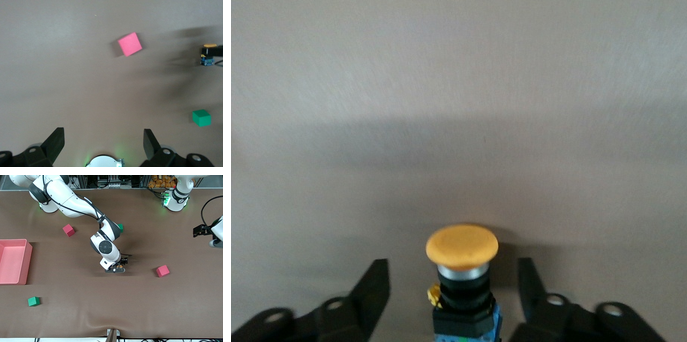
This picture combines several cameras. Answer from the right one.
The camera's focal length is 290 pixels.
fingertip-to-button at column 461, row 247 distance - 2 centimeters
